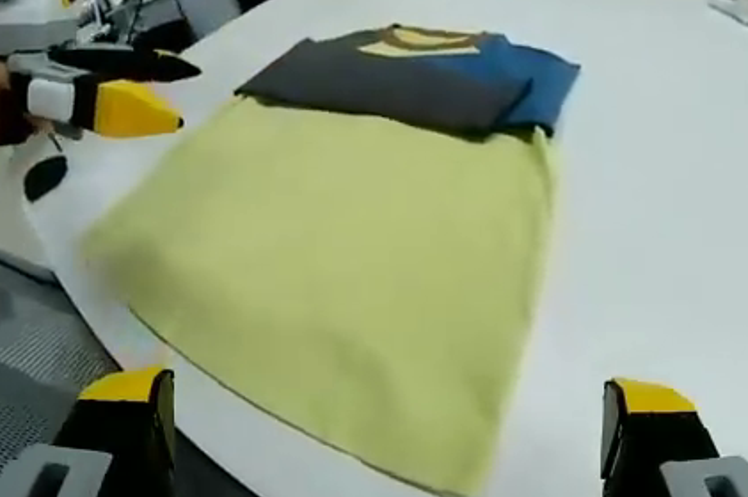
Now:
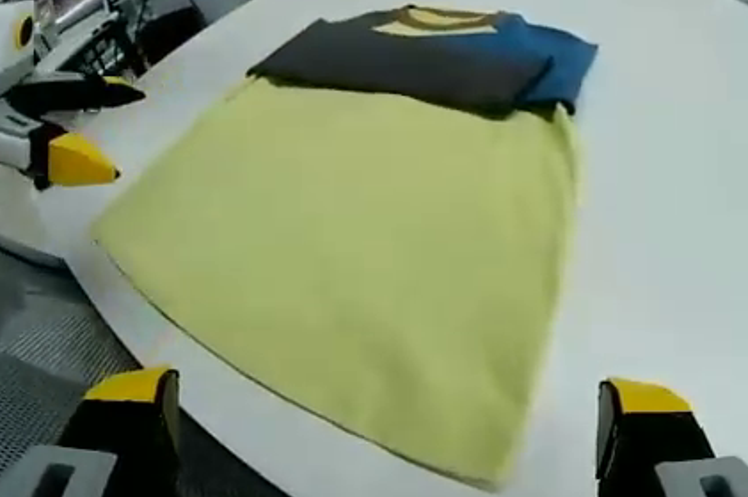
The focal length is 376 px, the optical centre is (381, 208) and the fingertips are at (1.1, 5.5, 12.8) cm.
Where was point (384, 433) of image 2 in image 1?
[362, 447]
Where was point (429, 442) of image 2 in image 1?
[404, 456]
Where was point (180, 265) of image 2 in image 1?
[167, 279]
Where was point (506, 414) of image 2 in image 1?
[479, 430]
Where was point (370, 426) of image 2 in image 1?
[348, 439]
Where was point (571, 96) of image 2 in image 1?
[550, 119]
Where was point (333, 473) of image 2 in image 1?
[312, 483]
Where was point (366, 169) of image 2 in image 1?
[348, 191]
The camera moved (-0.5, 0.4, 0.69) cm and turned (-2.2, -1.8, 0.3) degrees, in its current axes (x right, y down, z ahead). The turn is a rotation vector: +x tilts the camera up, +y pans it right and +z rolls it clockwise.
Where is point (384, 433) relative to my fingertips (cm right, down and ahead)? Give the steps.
Match in image 1: (362, 447)
Lens distortion: too large to triangulate
Depth ≈ 14.3 cm
Right of the camera ≈ 0.1 cm
Down from the camera ≈ 9.9 cm
Offset = (right, down, depth) - fingertips = (0.1, 9.9, 14.3) - (1.1, 5.5, 12.8) = (-1.0, 4.4, 1.5) cm
Would the fingertips close on that exact spot? no
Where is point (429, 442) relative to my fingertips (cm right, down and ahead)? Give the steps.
Match in image 1: (404, 456)
Lens distortion: too large to triangulate
Depth ≈ 13.7 cm
Right of the camera ≈ 2.0 cm
Down from the camera ≈ 10.0 cm
Offset = (right, down, depth) - fingertips = (2.0, 10.0, 13.7) - (1.1, 5.5, 12.8) = (0.9, 4.5, 0.9) cm
Would the fingertips close on that exact spot? no
